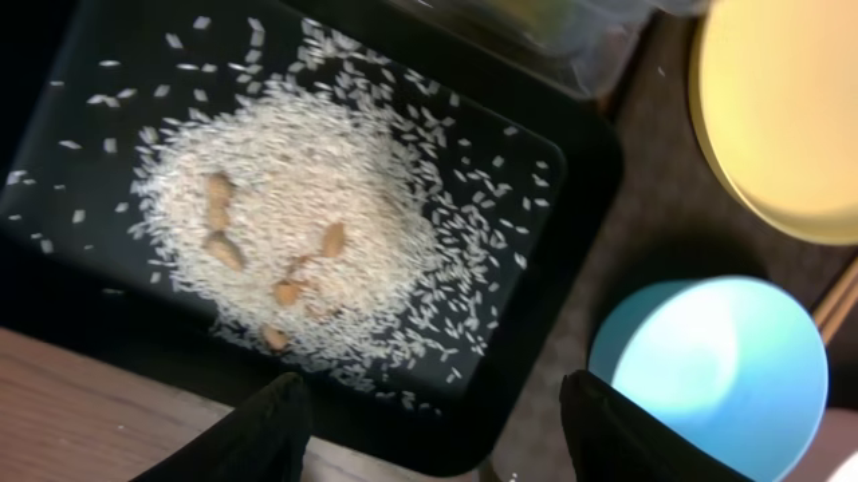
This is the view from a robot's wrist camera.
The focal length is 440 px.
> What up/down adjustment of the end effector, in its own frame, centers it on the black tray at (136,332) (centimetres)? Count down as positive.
5.8
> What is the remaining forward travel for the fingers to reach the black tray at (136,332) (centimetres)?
9.5
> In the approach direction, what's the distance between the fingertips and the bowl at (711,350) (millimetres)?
132
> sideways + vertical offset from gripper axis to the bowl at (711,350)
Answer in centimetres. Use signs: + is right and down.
16.6, 9.9
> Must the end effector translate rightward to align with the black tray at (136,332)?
nope
